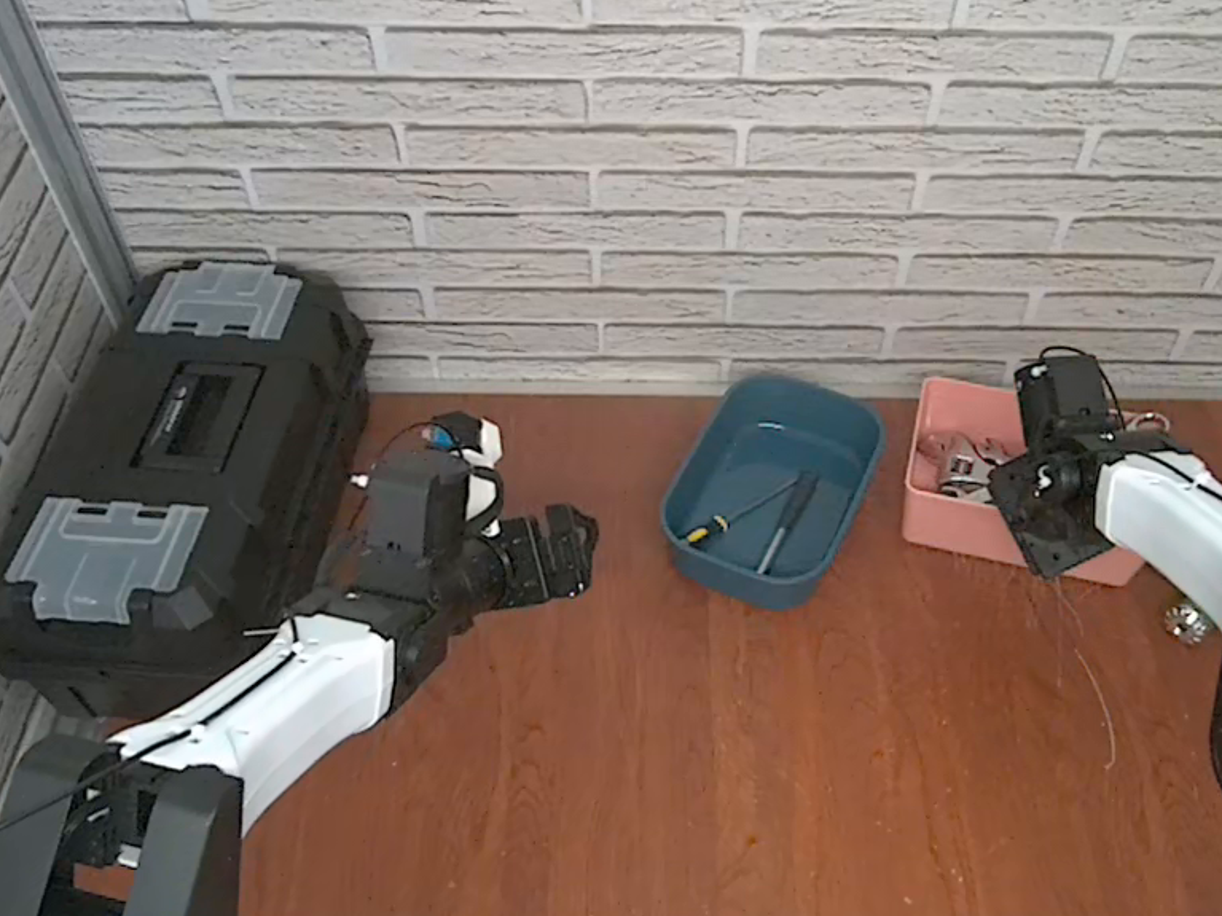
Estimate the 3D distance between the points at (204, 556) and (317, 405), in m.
0.216
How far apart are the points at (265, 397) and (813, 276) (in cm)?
54.0
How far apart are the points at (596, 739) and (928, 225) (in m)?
0.580
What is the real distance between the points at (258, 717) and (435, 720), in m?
0.449
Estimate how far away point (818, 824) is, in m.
0.926
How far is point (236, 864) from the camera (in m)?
0.486
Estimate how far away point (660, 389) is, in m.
1.249
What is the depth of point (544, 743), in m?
0.974
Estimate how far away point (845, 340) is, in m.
1.226
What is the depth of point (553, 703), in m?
0.994
